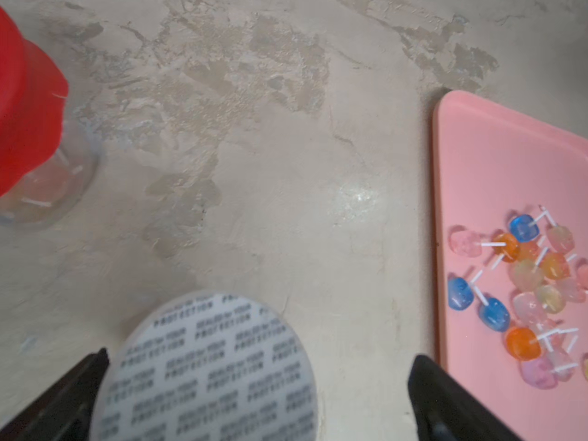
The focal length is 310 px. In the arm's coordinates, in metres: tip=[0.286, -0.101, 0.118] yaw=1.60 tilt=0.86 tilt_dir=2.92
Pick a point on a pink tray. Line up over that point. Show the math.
Pink tray: at (510, 163)
Spot straight below the gripper: (213, 346)
Offset right in the picture ≈ 0.277 m
Offset up in the picture ≈ 0.146 m
Picture right, in the arm's axes = (cos(yaw), sin(yaw)) = (cos(1.60), sin(1.60)) = (-0.029, 1.000)
Picture up, in the arm's axes = (-sin(yaw), cos(yaw)) = (-1.000, -0.029)
Move = offset right × picture right + offset up × picture up = 0.277 × (-0.029, 1.000) + 0.146 × (-1.000, -0.029) = (-0.154, 0.273) m
Goal = tip + move = (0.286, -0.101) + (-0.154, 0.273) = (0.132, 0.172) m
Length of the move = √((-0.154)² + 0.273²) = 0.313 m
Lined up to begin with (within 0.02 m)? 0.313 ≥ 0.02, so no
